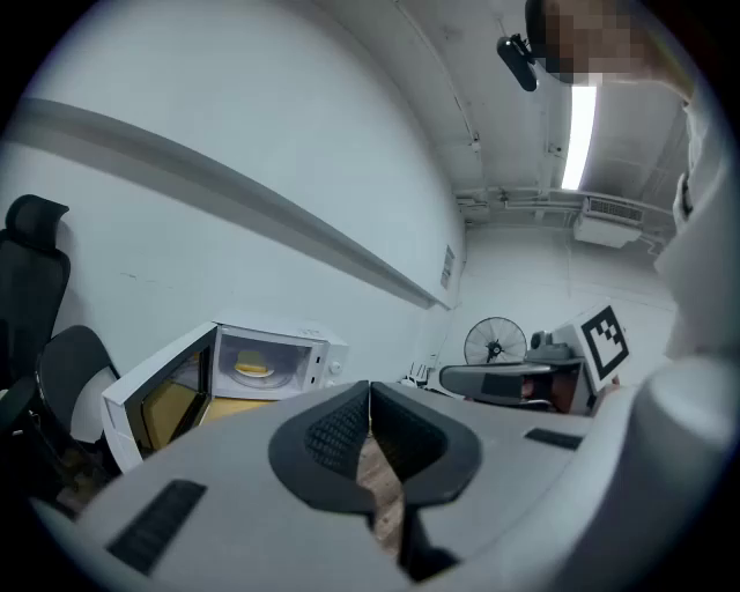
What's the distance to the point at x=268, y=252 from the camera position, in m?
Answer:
Around 0.798 meters
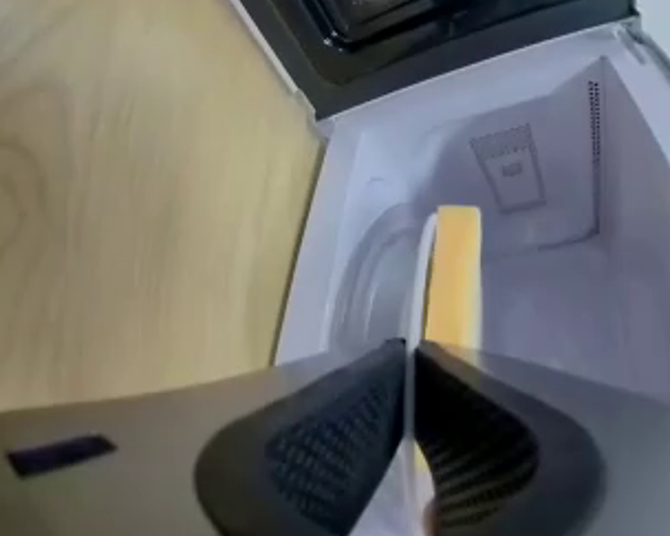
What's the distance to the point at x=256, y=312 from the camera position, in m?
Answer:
Around 0.211 meters
